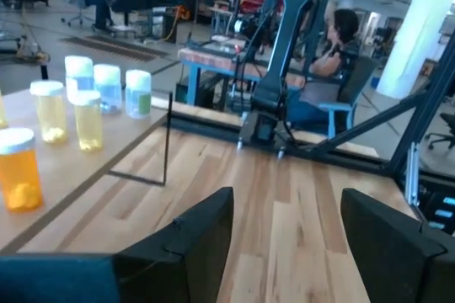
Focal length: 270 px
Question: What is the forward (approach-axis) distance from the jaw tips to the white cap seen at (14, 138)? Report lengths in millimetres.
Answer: 86 mm

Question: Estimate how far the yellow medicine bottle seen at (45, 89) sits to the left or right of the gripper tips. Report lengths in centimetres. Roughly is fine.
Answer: left by 24 cm

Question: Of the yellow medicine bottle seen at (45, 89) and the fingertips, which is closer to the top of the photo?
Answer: the yellow medicine bottle seen at (45, 89)

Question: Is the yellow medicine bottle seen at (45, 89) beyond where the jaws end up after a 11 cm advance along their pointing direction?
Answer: yes

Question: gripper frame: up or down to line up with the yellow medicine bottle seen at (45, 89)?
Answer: up

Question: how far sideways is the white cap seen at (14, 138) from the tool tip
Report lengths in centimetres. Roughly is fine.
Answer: left by 19 cm

